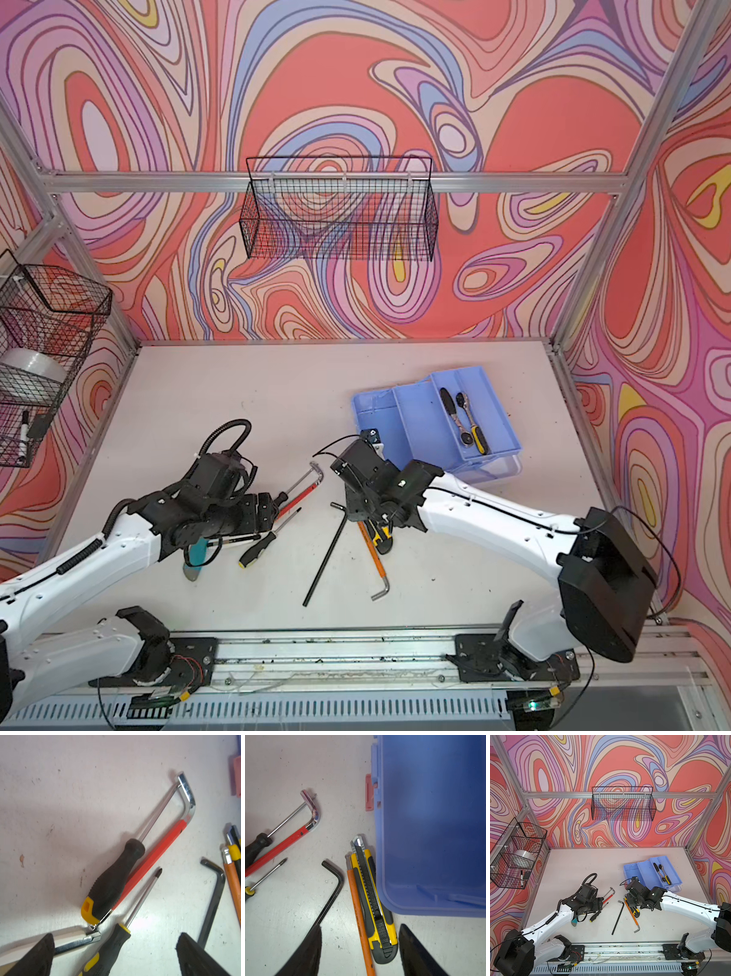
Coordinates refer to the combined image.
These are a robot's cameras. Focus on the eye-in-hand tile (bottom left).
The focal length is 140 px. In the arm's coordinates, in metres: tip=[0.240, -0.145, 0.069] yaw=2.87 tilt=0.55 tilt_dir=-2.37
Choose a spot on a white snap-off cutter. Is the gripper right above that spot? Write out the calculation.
White snap-off cutter: pixel (72, 939)
Where the gripper would land: (101, 921)
Gap right in the picture ≈ -0.025 m
Gap up in the picture ≈ -0.019 m
Picture right, in the arm's axes = (cos(yaw), sin(yaw)) = (cos(2.87), sin(2.87)) = (-0.963, 0.268)
Picture up, in the arm's axes = (-sin(yaw), cos(yaw)) = (-0.268, -0.963)
Move = gap right × picture right + gap up × picture up = -0.025 × (-0.963, 0.268) + (-0.019) × (-0.268, -0.963) = (0.029, 0.012) m
Target = tip + move = (0.240, -0.145) + (0.029, 0.012) = (0.269, -0.133) m
Distance to move = √(0.029² + 0.012²) = 0.031 m
Lined up (within 0.02 m)? 0.031 ≥ 0.02, so no
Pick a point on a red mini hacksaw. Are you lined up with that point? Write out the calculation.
Red mini hacksaw: pixel (156, 855)
Where the gripper would land: (101, 921)
Gap right in the picture ≈ 0.066 m
Gap up in the picture ≈ 0.057 m
Picture right, in the arm's axes = (cos(yaw), sin(yaw)) = (cos(2.87), sin(2.87)) = (-0.963, 0.268)
Picture up, in the arm's axes = (-sin(yaw), cos(yaw)) = (-0.268, -0.963)
Move = gap right × picture right + gap up × picture up = 0.066 × (-0.963, 0.268) + 0.057 × (-0.268, -0.963) = (-0.079, -0.037) m
Target = tip + move = (0.240, -0.145) + (-0.079, -0.037) = (0.161, -0.182) m
Distance to move = √((-0.079)² + (-0.037)²) = 0.087 m
Lined up (within 0.02 m)? 0.087 ≥ 0.02, so no
